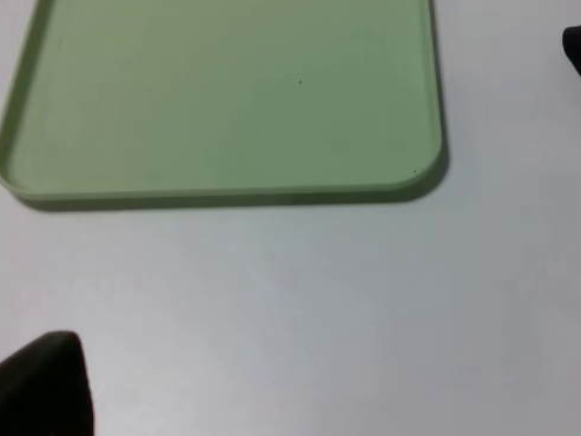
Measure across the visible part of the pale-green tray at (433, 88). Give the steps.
Real size ≈ 26.8 cm
Edge pixels: (18, 61), (436, 61)
Size in pixels = 436 − 18 = 418 px
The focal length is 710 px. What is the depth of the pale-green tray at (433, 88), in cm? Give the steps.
Depth = focal length × real size ÷ size in pixels = 710 × 26.8 ÷ 418 = 45.5 cm
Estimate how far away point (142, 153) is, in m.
0.431
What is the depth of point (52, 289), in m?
0.388
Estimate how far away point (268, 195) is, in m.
0.409
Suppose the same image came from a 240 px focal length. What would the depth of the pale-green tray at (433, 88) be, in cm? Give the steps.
Depth = focal length × real size ÷ size in pixels = 240 × 26.8 ÷ 418 = 15.4 cm
